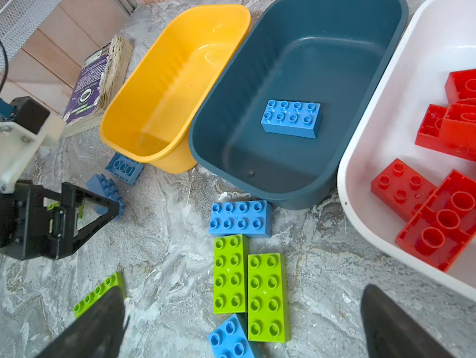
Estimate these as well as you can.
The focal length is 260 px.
Sideways direction for the yellow tub located at column 151, row 111 to reach alignment with the gripper, in image terms: right.
Measured from the gripper's fingertips, the closer of the blue lego located at column 245, row 217 and the lime green brick located at column 268, row 287 is the lime green brick.
Sliding the blue lego located at column 245, row 217 over to the yellow tub located at column 151, row 111 would move it in the image in this vertical direction: up.
